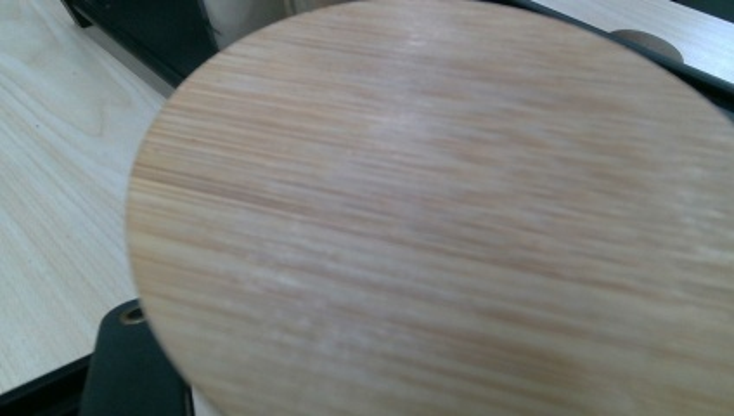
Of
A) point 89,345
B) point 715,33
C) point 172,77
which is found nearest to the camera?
point 89,345

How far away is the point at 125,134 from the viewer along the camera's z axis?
18.6 centimetres

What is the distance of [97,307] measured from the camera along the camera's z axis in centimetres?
13.8

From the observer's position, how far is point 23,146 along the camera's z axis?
17.9cm

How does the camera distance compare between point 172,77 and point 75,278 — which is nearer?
point 75,278

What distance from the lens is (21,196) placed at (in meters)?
0.164

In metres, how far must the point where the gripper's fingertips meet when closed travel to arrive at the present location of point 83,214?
0.139

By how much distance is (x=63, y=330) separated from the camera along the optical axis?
133 mm

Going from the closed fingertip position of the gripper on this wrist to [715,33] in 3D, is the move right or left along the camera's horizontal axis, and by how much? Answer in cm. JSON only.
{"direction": "right", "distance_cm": 25.4}

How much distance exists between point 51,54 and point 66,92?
0.131ft

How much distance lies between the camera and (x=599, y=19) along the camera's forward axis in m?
0.282

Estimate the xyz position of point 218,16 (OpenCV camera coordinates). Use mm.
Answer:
(-71, -93, 181)

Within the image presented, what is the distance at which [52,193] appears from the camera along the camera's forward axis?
165 millimetres

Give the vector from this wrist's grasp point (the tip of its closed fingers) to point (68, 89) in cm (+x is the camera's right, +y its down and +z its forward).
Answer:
(-17.1, -7.3, 9.1)

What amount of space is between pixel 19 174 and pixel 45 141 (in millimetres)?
21

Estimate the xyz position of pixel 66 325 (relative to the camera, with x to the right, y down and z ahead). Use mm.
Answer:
(-108, 42, 134)

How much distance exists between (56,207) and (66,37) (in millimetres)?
133

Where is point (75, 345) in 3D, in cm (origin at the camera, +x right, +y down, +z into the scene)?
(-10.2, 4.8, 13.1)

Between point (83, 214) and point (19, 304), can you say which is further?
point (83, 214)

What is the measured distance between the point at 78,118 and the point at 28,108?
0.029 meters

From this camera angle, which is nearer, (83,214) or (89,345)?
(89,345)

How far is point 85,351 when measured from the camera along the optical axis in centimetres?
13.0

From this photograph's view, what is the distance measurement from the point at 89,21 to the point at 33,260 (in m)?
0.167

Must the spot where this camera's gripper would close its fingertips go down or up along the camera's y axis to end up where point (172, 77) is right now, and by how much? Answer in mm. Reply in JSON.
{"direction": "up", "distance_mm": 76}

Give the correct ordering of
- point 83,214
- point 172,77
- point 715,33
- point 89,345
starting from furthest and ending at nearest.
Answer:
point 715,33 > point 172,77 > point 83,214 > point 89,345

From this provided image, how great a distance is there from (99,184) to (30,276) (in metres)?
0.046

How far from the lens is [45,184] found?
0.168 m
